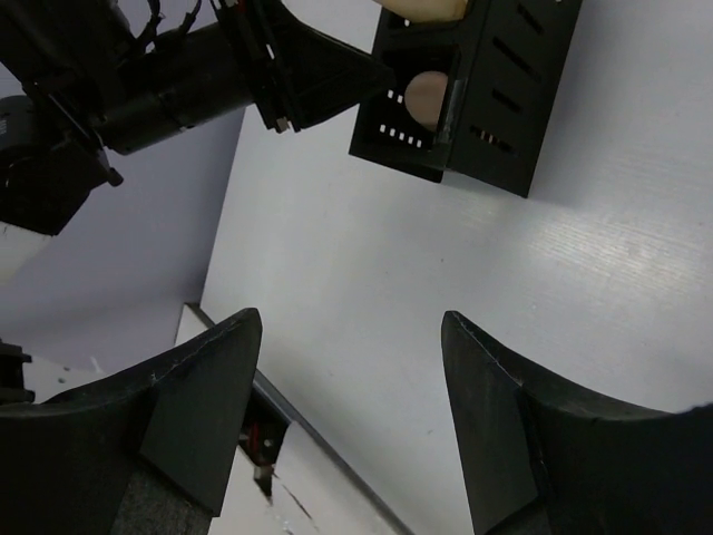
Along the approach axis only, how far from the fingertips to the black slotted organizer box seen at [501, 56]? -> 0.24 metres.
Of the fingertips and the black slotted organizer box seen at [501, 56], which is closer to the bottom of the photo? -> The fingertips.
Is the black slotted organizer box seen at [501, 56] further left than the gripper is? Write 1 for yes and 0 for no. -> 0
